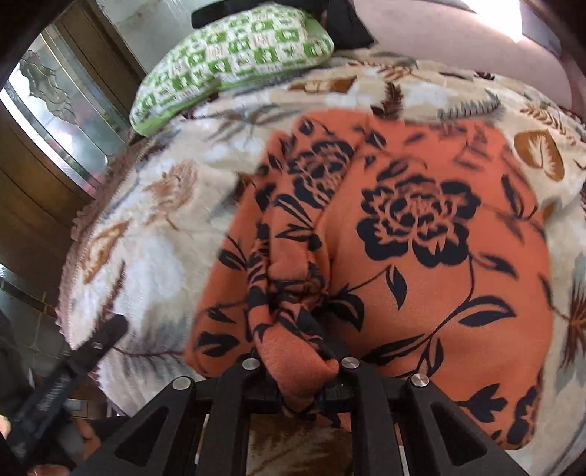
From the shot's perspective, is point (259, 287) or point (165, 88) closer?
point (259, 287)

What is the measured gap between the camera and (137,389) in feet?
0.469

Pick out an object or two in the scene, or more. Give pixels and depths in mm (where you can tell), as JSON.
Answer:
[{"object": "orange floral cloth", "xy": [440, 275], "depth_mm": 90}, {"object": "wooden glass-panelled door", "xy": [59, 120]}]

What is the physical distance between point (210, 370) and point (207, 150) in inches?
12.02

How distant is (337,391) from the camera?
62mm

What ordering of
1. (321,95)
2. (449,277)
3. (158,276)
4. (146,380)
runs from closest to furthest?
(449,277) < (146,380) < (158,276) < (321,95)

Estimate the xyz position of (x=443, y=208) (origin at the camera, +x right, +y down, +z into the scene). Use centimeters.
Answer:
(8.4, -1.8, 10.7)

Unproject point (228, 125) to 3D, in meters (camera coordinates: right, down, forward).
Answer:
(-0.109, -0.192, 0.341)

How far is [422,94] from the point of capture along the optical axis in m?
0.271

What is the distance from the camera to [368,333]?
9.4 cm

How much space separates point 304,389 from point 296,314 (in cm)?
3.3

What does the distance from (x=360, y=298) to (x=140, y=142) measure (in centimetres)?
67.0

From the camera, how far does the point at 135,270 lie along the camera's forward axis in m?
0.214

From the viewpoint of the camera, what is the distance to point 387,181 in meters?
0.135

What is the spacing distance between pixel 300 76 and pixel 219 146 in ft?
0.837

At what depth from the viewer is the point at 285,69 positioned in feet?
1.220

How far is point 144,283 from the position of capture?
0.654 feet

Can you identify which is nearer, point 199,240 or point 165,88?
point 199,240
